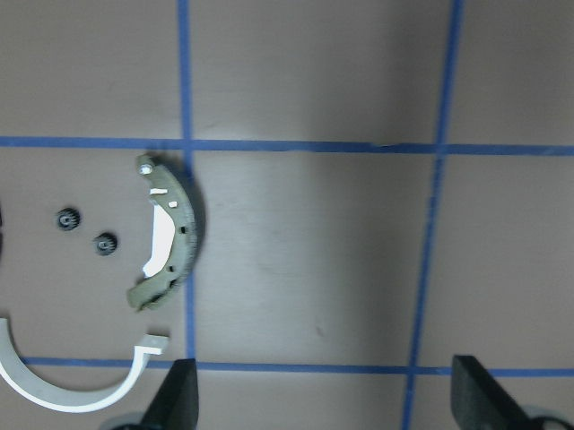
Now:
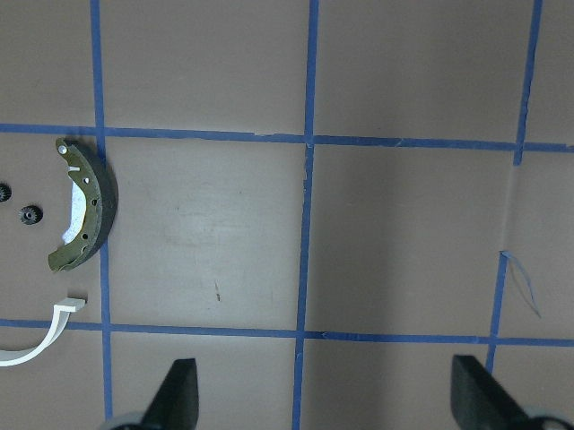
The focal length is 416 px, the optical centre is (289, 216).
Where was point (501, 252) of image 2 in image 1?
out of view
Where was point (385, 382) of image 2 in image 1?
hidden
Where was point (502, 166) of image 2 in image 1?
out of view
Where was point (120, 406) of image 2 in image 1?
out of view
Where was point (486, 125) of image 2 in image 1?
out of view
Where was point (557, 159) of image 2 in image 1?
out of view
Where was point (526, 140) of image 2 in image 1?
out of view
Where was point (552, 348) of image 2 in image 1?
out of view
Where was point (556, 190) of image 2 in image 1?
out of view
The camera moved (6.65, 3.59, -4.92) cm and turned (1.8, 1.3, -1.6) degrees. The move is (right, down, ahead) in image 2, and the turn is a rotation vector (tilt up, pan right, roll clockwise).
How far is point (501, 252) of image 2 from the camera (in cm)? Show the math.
In image 1: out of view, so can't triangulate
Estimated depth ~ 49.7 cm
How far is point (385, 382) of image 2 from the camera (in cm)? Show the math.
In image 1: hidden, so can't triangulate
Estimated depth ~ 52.7 cm
